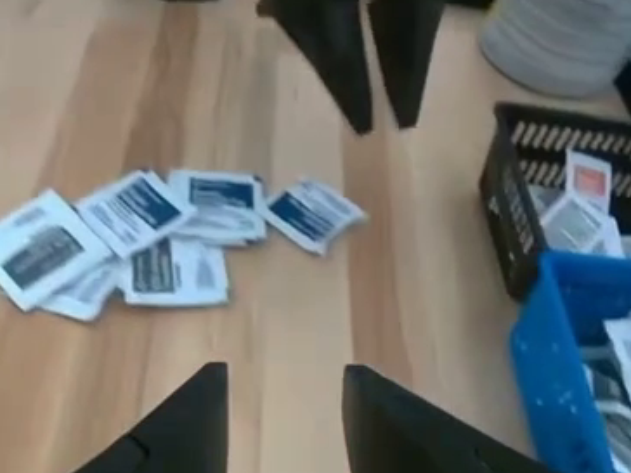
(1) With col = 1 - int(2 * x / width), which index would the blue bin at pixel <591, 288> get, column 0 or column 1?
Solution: Column 0
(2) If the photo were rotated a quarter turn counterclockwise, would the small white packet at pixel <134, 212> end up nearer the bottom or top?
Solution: Bottom
